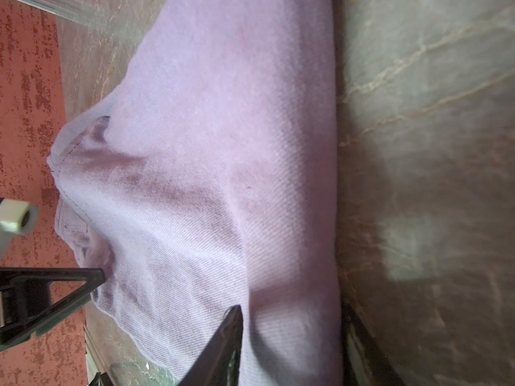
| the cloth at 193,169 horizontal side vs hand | left |
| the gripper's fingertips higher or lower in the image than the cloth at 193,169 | lower |
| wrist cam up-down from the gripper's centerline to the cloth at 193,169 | 0.046m up |
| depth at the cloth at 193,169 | 0.117m |
